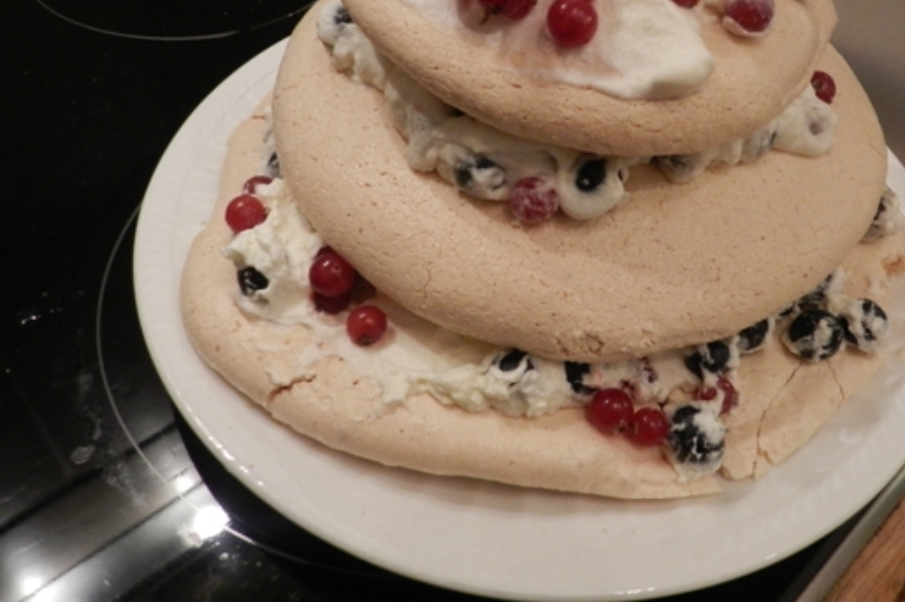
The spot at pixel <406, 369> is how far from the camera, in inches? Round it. 14 in
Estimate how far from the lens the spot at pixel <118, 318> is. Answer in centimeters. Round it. 41 cm
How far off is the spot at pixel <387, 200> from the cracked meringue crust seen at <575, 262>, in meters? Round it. 0.06 m
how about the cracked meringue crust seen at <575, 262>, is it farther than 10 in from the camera Yes
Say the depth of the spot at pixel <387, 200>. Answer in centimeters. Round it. 34 cm
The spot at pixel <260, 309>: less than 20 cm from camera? No
